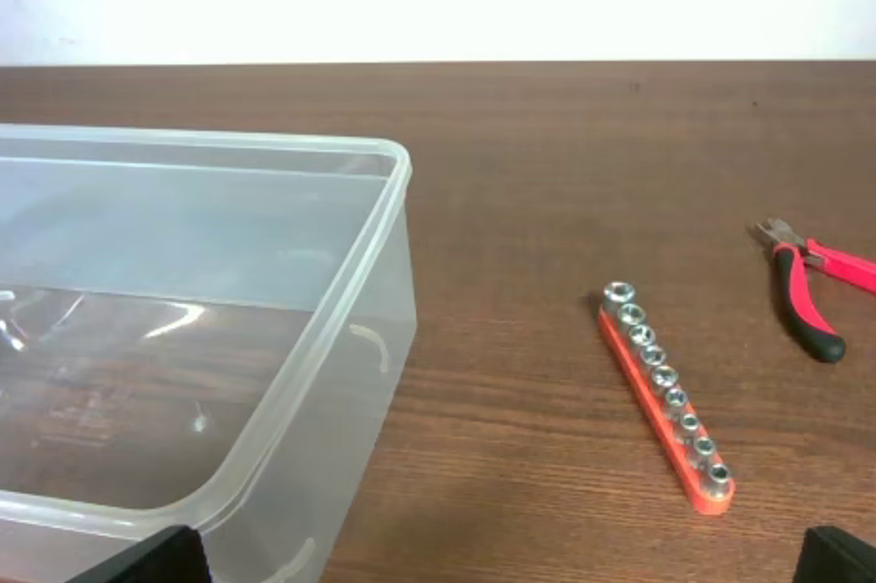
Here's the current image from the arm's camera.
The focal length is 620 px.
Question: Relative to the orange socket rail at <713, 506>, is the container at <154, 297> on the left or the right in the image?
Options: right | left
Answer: left

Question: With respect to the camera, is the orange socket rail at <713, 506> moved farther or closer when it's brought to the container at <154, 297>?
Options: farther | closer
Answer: farther

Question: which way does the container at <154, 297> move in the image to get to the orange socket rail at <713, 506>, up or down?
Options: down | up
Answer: down

